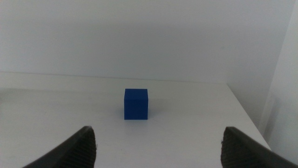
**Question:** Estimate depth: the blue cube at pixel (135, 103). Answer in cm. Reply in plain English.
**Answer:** About 43.5 centimeters.

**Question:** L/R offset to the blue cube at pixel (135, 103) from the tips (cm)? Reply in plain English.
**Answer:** 3.3 centimeters to the left, approximately.

